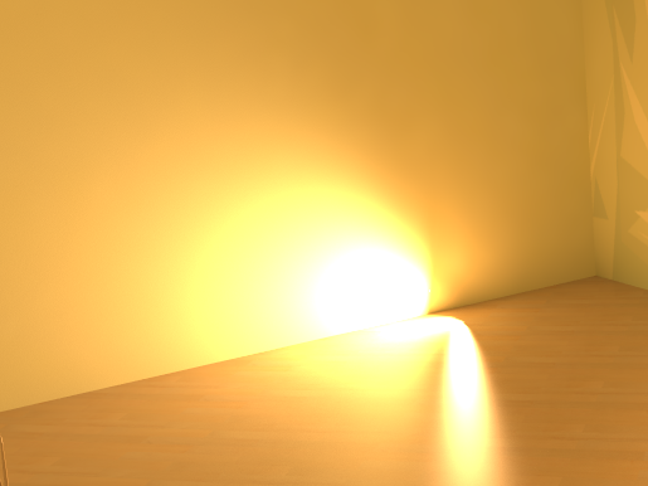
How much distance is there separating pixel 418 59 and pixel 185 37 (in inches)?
37.7

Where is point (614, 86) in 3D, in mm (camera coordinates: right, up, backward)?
(1235, 667, -4709)

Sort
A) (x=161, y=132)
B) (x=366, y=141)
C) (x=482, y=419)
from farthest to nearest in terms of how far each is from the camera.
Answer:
(x=366, y=141) → (x=161, y=132) → (x=482, y=419)

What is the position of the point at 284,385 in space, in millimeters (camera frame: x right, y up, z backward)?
(-140, -514, -4020)

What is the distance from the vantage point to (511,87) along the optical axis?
15.6ft

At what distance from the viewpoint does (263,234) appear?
441 cm

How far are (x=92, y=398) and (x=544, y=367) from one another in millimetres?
1647

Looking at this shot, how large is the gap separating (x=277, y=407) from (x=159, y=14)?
58.2 inches

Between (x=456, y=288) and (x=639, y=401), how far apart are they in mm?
1442

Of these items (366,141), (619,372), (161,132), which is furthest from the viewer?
(366,141)

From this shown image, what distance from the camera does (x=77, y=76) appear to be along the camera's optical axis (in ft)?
13.3

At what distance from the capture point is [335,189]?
4503 millimetres

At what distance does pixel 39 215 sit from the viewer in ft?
13.4

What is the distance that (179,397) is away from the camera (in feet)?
13.2

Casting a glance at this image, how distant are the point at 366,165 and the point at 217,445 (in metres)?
1.48

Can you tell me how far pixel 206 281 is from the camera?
4350mm

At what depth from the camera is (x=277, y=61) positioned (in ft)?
14.2

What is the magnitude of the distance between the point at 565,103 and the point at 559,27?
327mm

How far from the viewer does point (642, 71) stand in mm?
4526

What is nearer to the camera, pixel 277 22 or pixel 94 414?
pixel 94 414

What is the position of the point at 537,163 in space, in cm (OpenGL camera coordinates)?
(94, 35, -486)

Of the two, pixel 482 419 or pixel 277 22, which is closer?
pixel 482 419
